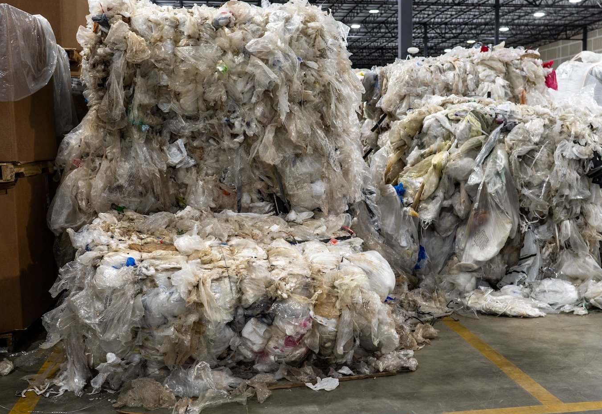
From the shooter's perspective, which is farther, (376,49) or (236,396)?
(376,49)

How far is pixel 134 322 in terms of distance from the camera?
3346 millimetres

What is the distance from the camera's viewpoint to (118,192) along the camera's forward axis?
14.3ft

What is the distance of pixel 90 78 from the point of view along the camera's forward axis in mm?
4184

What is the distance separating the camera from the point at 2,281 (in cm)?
406

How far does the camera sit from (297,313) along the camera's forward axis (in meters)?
3.37

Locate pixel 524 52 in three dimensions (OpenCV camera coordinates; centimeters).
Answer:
(275, -190, 694)

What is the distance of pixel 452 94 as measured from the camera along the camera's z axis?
618 centimetres

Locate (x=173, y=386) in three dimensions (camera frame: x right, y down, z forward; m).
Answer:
(-0.75, 1.05, 3.38)

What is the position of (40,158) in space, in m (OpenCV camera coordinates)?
(-1.98, -0.37, 4.42)

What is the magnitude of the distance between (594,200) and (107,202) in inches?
173

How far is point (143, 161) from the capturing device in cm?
430

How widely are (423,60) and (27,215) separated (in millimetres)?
5337

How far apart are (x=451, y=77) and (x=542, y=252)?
2645 millimetres

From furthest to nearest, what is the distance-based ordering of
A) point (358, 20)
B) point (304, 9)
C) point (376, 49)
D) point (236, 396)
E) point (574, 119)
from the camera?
point (376, 49) > point (358, 20) > point (574, 119) > point (304, 9) > point (236, 396)

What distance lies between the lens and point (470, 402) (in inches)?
129

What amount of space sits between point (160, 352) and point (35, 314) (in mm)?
1497

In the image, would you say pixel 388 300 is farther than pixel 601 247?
No

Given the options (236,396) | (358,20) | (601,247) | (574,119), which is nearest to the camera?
(236,396)

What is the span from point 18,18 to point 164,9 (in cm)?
99

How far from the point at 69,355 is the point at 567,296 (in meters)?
4.05

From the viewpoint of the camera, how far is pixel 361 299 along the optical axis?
135 inches
